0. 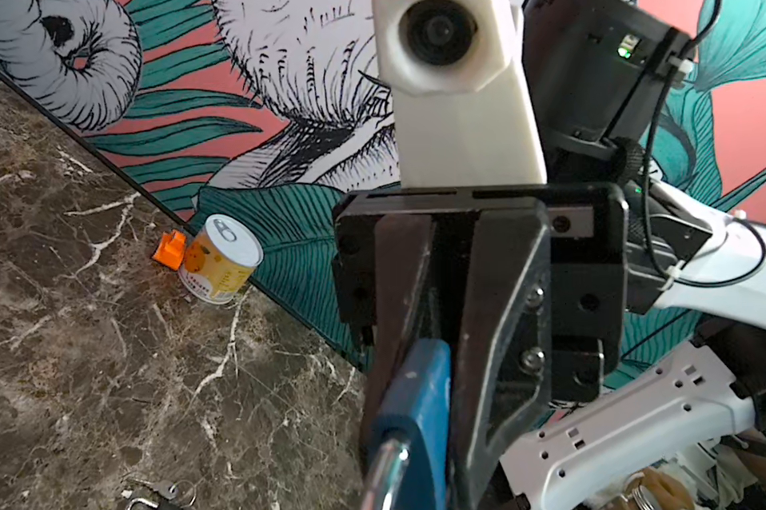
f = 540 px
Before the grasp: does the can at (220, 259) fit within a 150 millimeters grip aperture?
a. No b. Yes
b
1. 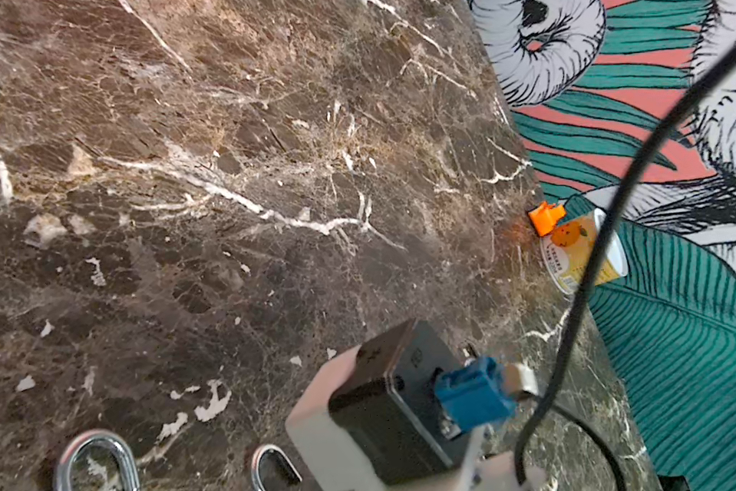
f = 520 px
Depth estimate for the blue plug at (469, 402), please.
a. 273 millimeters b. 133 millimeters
b
